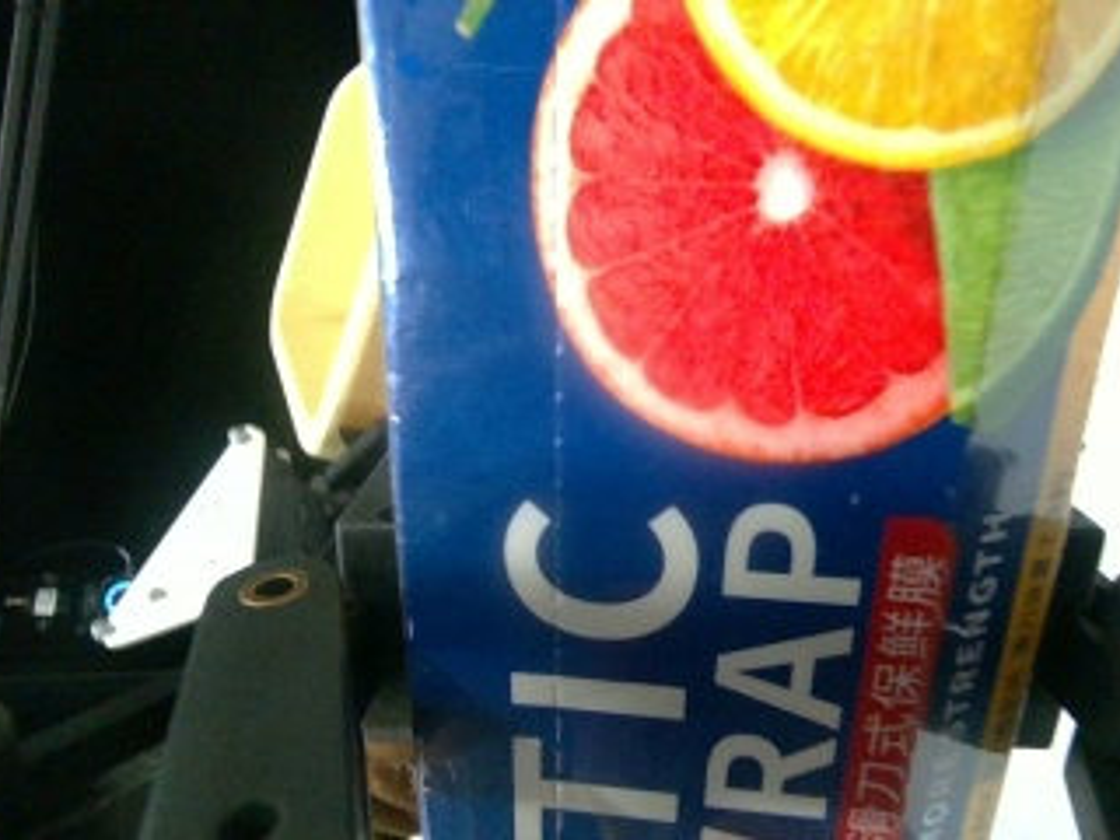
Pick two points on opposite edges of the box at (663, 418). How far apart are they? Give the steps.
Real size ≈ 5.6 cm
Opposite edges: (393, 418), (1079, 418)
Size in pixels = 1079 - 393 = 686 px
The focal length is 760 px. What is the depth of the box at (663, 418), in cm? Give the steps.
Depth = focal length * real size / size in pixels = 760 * 5.6 / 686 = 6.2 cm
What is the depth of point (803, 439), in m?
0.063
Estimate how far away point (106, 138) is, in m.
0.948
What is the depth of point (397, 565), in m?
0.075
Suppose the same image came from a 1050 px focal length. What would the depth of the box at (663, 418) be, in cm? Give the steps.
Depth = focal length * real size / size in pixels = 1050 * 5.6 / 686 = 8.6 cm
